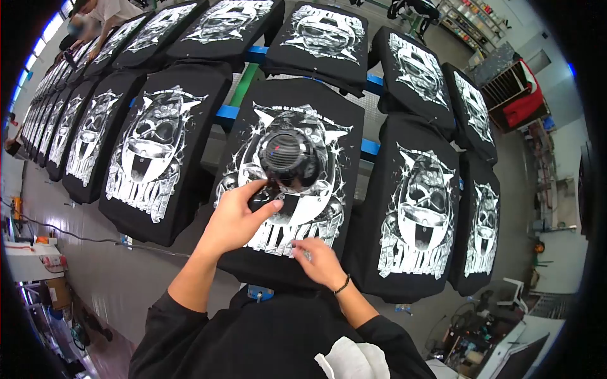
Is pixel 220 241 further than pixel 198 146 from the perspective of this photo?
No

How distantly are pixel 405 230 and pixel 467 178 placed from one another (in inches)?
20.41

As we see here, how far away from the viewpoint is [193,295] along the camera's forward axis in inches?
9.92

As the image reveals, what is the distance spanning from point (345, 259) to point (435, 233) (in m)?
0.361

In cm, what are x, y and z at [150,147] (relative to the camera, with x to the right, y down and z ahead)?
(-50.3, -14.7, 51.3)

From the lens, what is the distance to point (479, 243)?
596mm

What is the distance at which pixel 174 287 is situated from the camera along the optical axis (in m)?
0.250

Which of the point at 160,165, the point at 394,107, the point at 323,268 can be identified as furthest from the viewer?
the point at 394,107

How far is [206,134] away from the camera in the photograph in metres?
0.591

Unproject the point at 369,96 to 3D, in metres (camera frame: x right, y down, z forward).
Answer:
(0.682, -0.895, 1.613)

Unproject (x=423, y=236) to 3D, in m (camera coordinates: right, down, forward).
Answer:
(0.444, 0.163, 0.570)

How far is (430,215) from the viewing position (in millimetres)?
582

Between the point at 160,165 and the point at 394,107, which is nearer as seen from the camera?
the point at 160,165

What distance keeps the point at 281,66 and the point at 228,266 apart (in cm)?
70.4

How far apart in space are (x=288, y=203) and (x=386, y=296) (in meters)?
0.460

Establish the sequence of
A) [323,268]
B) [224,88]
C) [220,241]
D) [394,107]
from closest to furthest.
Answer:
1. [220,241]
2. [323,268]
3. [224,88]
4. [394,107]

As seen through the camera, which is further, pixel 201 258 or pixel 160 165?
pixel 160 165

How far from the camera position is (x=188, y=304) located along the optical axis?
0.251 m

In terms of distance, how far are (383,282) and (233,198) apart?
541 millimetres

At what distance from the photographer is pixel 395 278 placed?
0.539 metres

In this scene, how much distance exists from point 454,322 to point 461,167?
7.019ft

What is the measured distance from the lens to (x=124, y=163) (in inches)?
19.30

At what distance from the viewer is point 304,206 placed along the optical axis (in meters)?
0.540
